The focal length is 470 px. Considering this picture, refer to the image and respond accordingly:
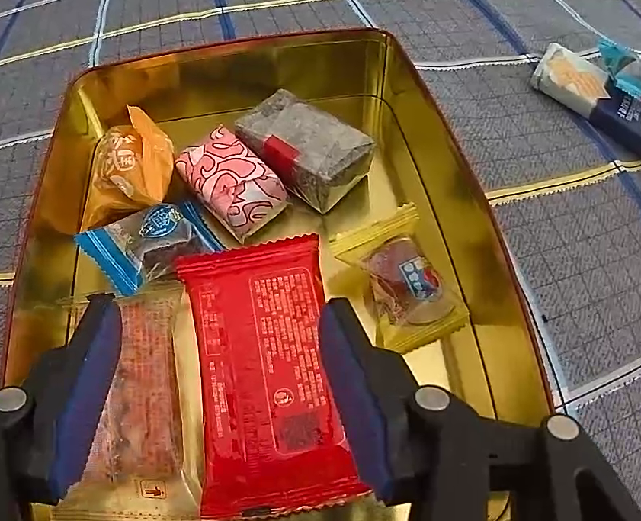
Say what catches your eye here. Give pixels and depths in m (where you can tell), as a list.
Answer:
- red packet [269, 381]: 0.170 m
- gold tin [444, 159]: 0.197 m
- clear packet [143, 403]

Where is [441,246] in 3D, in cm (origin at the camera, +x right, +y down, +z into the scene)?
(5.4, -0.5, 20.4)

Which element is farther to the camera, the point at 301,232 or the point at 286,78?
the point at 286,78

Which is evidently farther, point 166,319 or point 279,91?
point 279,91

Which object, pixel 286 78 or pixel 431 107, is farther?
pixel 286 78

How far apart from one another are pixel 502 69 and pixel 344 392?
27.8cm

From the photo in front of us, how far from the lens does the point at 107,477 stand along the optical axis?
14.8 cm

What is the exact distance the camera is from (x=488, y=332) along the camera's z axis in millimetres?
176

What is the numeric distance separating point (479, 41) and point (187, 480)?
1.087 ft

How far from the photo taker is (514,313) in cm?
15.4

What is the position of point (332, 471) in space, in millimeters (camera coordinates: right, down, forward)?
(7, 76, 158)

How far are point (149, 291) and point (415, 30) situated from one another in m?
0.26

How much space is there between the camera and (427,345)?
0.20 metres

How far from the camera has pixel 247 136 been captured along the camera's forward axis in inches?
8.73

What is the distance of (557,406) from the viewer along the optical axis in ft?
0.59

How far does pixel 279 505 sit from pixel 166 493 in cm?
4.1

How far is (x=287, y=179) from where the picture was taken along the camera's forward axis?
0.721 ft

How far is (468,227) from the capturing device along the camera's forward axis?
18.4 cm
